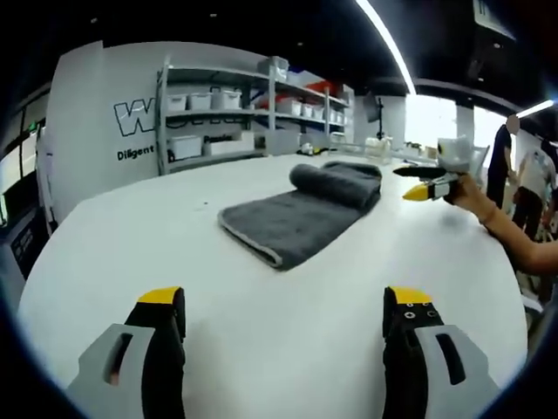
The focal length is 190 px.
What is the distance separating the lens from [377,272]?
17.2 cm

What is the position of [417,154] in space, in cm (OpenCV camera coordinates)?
(258.4, -104.8, 276.7)

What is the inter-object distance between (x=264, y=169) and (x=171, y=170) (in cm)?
196.8

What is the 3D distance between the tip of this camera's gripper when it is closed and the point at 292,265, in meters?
0.070

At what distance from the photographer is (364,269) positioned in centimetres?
18.0

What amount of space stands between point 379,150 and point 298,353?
46.32 inches

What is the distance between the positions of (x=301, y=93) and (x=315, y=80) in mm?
1304

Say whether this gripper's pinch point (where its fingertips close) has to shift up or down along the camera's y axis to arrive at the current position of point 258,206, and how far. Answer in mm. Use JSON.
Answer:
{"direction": "up", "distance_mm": 56}

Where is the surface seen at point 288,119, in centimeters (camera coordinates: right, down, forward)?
(10.3, -180.3, 340.0)

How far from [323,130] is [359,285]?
467.6 cm

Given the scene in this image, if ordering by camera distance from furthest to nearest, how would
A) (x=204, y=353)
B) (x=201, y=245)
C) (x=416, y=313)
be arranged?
(x=201, y=245) > (x=204, y=353) > (x=416, y=313)

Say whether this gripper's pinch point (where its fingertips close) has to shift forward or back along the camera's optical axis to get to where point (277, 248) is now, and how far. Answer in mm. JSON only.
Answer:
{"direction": "forward", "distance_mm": 78}

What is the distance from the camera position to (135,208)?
368mm

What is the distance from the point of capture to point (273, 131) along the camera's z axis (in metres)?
2.284

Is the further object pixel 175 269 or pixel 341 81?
pixel 341 81

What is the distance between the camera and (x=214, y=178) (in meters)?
0.628

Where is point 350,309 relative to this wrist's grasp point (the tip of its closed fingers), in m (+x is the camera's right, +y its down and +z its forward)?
(0.059, 0.034, 0.008)

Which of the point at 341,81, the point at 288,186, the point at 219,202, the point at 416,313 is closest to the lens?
the point at 416,313

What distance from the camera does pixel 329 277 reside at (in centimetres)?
17.4

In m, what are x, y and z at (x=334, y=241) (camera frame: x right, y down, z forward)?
(0.068, 0.042, 0.238)

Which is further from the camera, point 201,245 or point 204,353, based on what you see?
point 201,245

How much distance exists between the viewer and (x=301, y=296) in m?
0.152

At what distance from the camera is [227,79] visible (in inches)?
84.06

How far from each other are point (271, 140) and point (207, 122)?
105.3 centimetres

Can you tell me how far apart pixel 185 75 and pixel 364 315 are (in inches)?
102.74

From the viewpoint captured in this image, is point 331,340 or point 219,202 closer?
point 331,340

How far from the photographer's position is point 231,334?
4.42 inches
